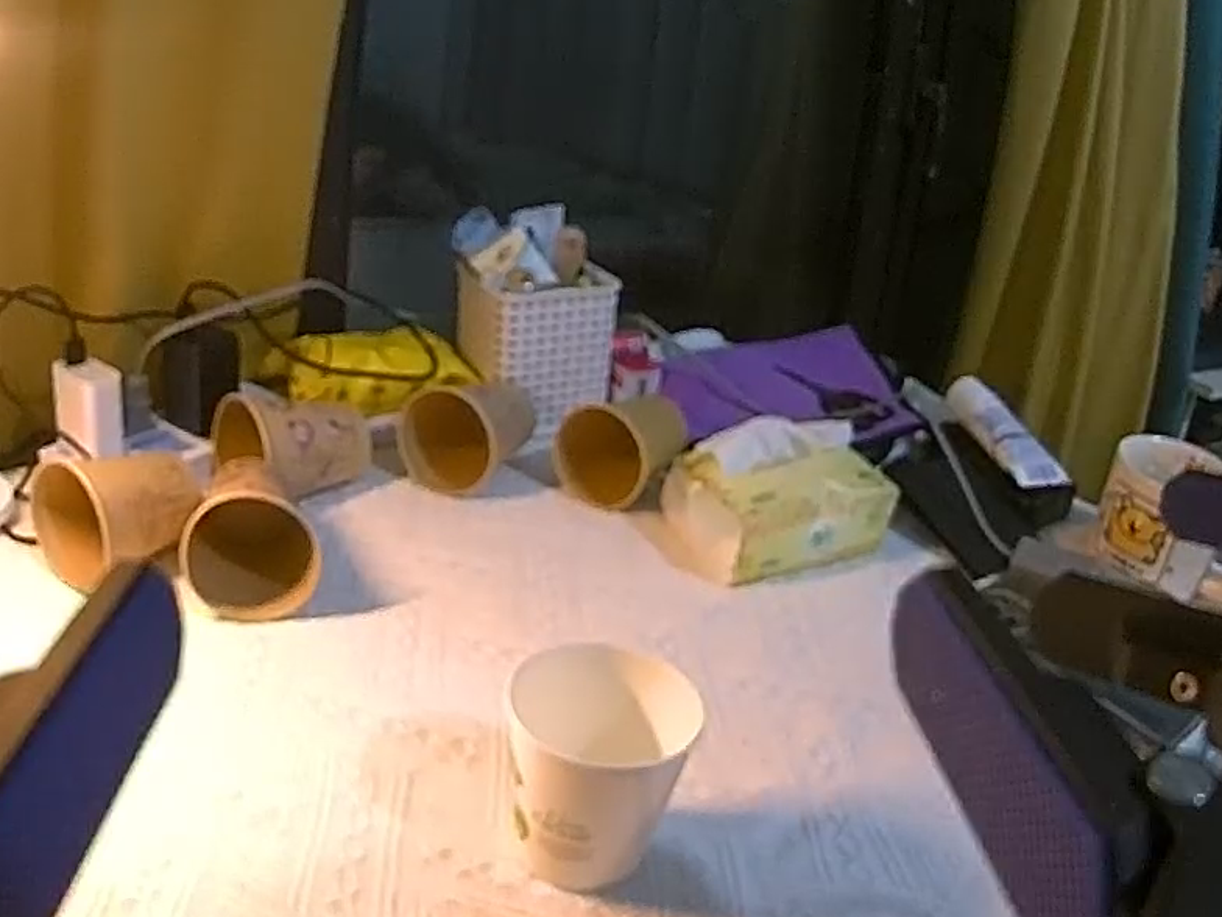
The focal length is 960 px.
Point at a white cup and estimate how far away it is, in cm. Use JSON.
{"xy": [600, 724], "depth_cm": 35.3}
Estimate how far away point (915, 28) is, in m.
1.138
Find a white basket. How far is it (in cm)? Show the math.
Location: (549, 343)
Opposite edges: (461, 349), (612, 351)
Size in the image = √((612 − 461)² + (351 − 349)²) = 151 px
True size ≈ 11.4 cm
Depth = focal length × true size ÷ size in the image = 960 × 11.4 ÷ 151 = 72.5 cm
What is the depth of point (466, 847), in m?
0.341
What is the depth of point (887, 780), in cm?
38.5
